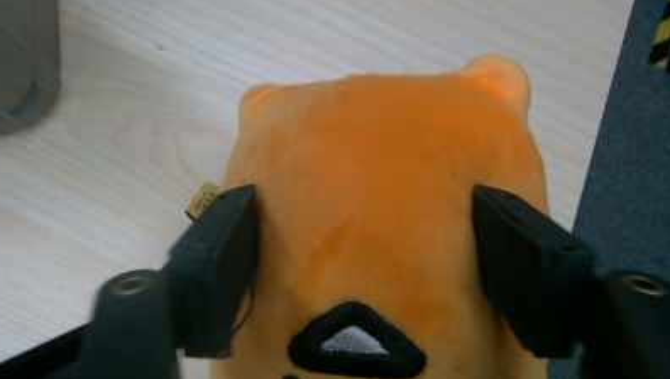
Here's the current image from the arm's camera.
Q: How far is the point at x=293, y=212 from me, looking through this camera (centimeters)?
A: 8.8 centimeters
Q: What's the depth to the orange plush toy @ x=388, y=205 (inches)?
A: 3.3 inches
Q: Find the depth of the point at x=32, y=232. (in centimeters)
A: 17.3 centimeters
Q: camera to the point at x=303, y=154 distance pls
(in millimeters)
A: 93 millimeters
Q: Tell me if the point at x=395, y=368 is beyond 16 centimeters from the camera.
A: No
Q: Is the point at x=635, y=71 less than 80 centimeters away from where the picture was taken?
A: No
